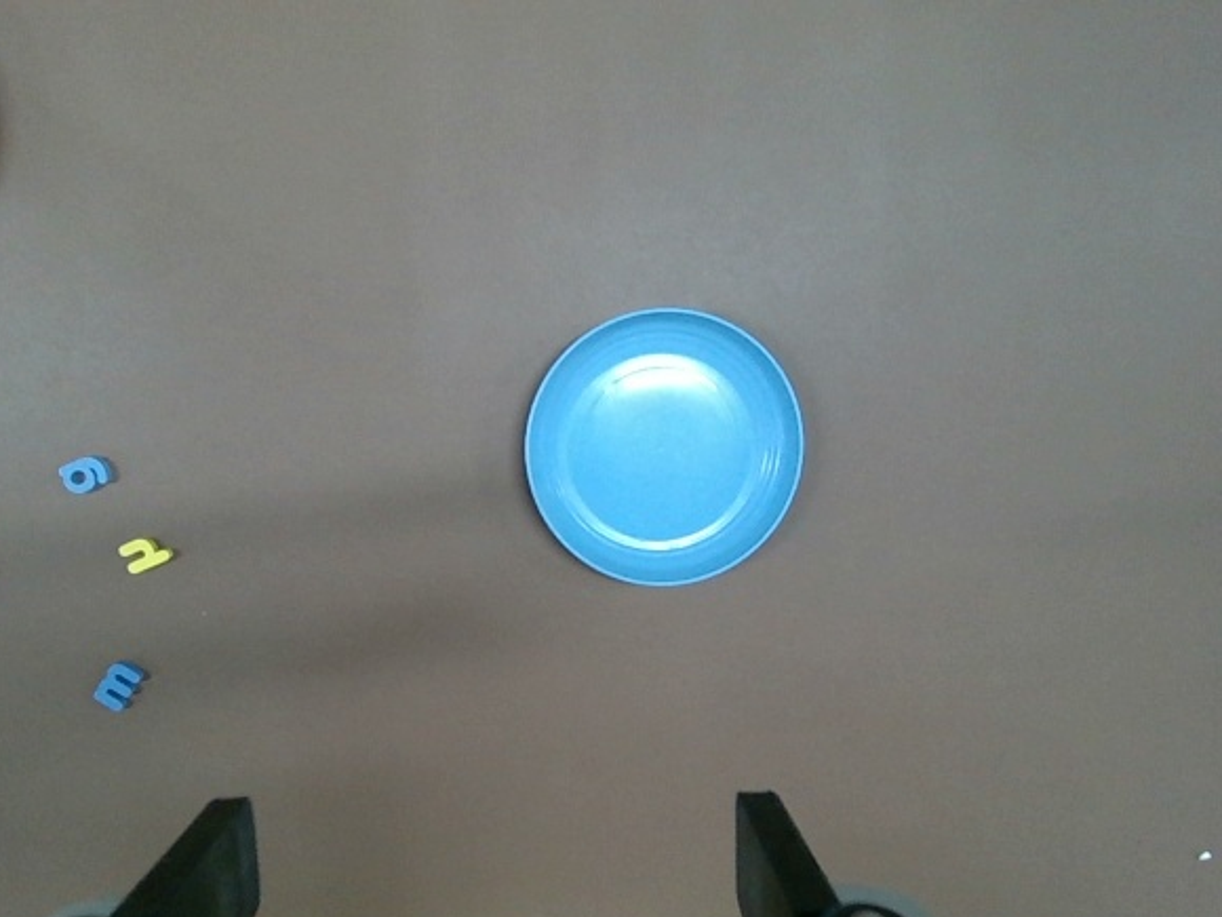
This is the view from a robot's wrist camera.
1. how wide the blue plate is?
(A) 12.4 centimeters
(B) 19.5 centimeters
(B) 19.5 centimeters
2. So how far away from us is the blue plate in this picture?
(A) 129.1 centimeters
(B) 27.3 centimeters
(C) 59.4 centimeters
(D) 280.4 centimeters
(C) 59.4 centimeters
